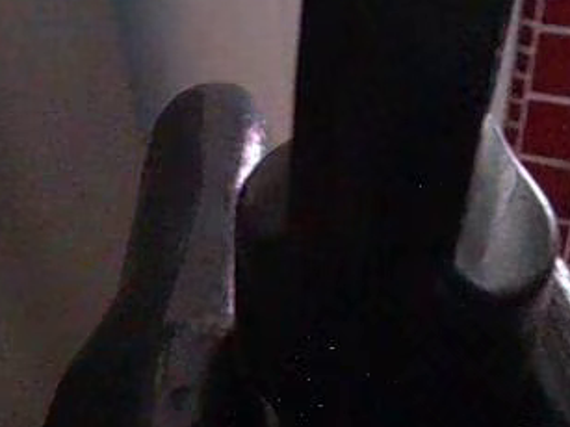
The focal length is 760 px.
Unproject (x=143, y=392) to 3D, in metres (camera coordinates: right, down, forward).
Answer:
(-0.011, 0.014, 0.060)

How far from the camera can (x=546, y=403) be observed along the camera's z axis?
0.06 m

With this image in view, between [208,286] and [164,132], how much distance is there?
1.24 inches

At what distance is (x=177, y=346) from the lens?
0.208 feet

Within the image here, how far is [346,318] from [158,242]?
24mm

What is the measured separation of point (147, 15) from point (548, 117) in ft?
1.10

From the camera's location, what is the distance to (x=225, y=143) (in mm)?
87

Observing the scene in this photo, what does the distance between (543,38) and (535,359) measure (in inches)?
18.26

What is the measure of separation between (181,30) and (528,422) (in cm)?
59.9

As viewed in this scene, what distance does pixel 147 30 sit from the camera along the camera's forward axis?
0.64 meters

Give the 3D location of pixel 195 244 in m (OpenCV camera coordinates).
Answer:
(-0.008, 0.003, 0.072)

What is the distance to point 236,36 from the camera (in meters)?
0.60

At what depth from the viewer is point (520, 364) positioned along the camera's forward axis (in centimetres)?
6.1

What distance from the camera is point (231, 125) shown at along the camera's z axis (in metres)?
0.09

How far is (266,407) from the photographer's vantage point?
0.07 metres

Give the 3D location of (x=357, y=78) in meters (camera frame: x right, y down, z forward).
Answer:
(0.006, -0.010, 0.058)

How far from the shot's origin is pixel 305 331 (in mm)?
59
